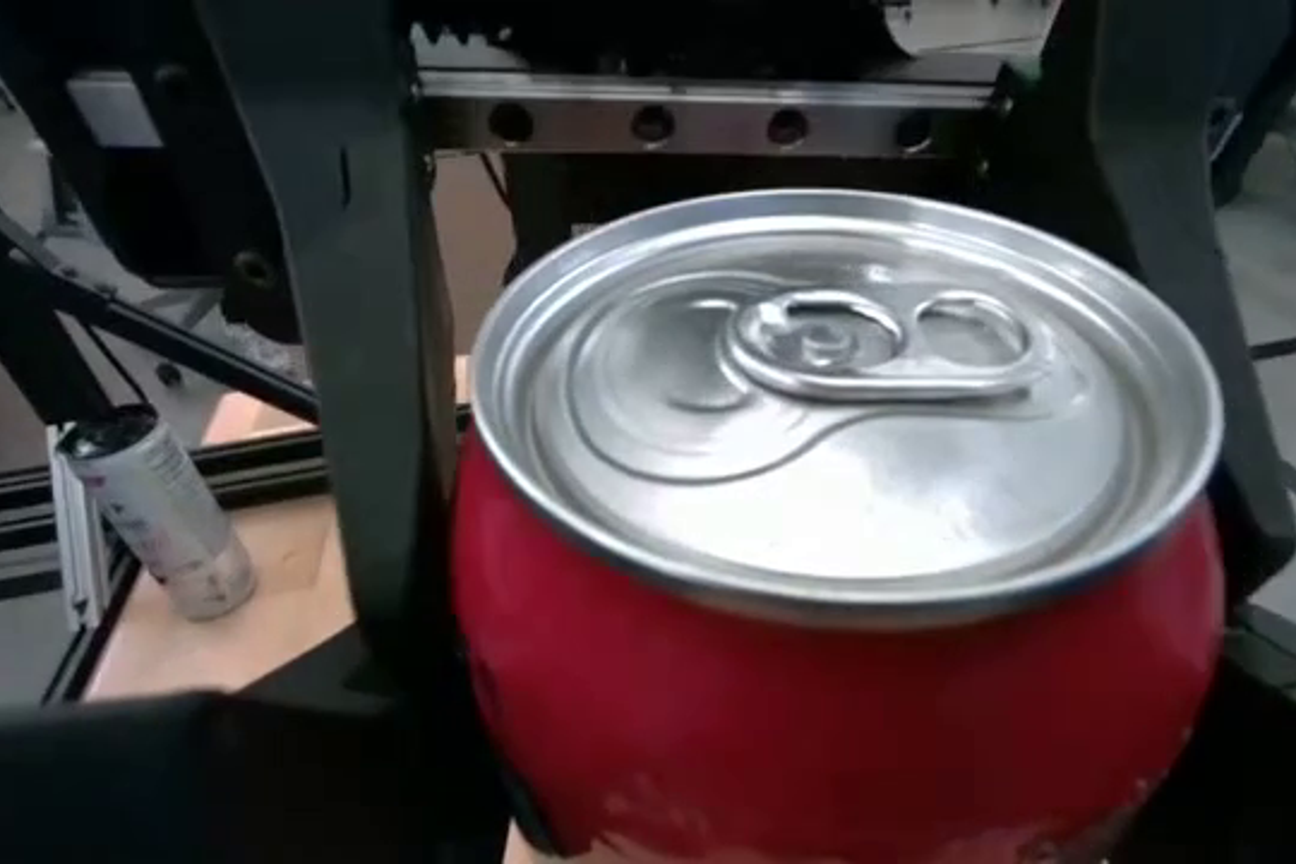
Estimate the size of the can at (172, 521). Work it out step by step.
True size ≈ 15.8 cm
Endpoints: (98, 418), (234, 607)
Size in pixels = sqrt((234 - 98)^2 + (607 - 418)^2) = 233 px
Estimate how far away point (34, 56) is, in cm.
9.8
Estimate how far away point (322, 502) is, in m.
0.66
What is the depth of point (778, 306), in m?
0.07
